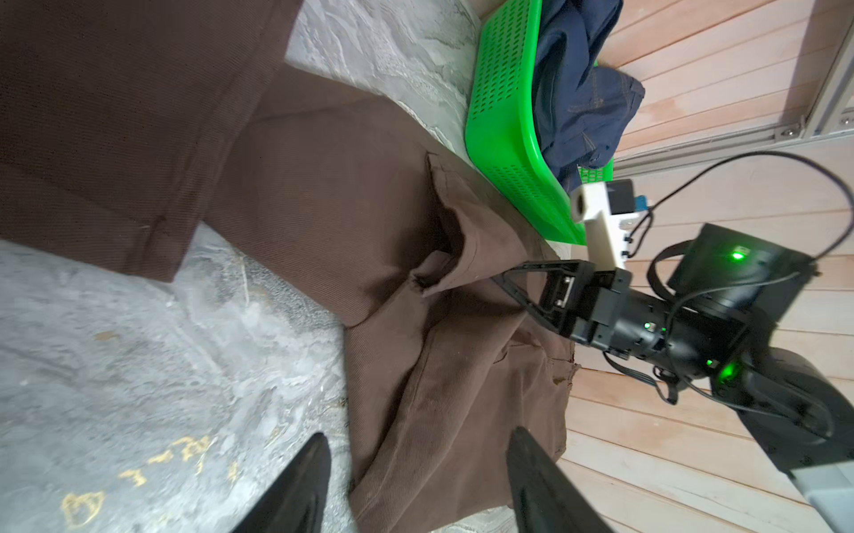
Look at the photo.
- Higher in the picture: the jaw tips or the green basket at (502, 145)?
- The green basket at (502, 145).
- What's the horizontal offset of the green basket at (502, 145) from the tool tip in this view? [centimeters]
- 9.7 cm to the right.
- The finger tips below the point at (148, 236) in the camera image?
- Yes.
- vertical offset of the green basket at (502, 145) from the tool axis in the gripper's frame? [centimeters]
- 6.0 cm up.
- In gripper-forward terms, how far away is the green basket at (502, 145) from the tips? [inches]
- ~11.4 in.
